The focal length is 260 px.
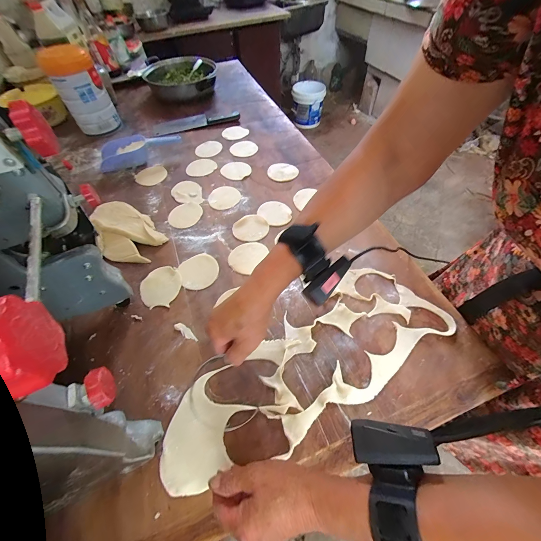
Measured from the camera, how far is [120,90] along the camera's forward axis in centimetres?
97.7

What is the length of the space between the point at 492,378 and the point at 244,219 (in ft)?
1.728

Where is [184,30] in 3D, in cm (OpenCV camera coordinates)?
(-45.1, -125.8, 134.4)

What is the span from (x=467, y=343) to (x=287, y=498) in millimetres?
378

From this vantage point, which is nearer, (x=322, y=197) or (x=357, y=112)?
(x=322, y=197)

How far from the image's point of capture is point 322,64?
210.3cm

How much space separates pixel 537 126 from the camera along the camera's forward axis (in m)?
0.187

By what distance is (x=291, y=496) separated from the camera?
0.238m

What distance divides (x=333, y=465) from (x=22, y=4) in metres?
2.134

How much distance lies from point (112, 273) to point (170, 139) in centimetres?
49.3

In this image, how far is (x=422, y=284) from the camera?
1.640ft

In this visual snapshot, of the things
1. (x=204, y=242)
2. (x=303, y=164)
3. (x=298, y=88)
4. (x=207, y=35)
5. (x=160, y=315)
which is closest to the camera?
(x=160, y=315)

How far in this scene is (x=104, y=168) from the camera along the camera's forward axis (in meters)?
0.698

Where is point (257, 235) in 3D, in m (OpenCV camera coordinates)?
(-0.029, -0.078, 0.568)

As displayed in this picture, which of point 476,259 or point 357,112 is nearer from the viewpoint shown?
point 476,259

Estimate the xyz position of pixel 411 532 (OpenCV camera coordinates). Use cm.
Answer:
(10.5, 19.5, 19.1)

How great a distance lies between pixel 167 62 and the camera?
98.4 cm

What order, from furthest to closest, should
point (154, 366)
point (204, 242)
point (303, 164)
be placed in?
point (303, 164) > point (204, 242) > point (154, 366)

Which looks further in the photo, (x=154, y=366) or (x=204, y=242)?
(x=204, y=242)

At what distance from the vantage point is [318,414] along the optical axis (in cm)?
37.1

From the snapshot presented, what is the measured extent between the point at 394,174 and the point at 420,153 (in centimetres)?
3.0

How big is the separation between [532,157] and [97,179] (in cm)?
86.7

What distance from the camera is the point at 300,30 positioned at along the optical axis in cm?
179.2
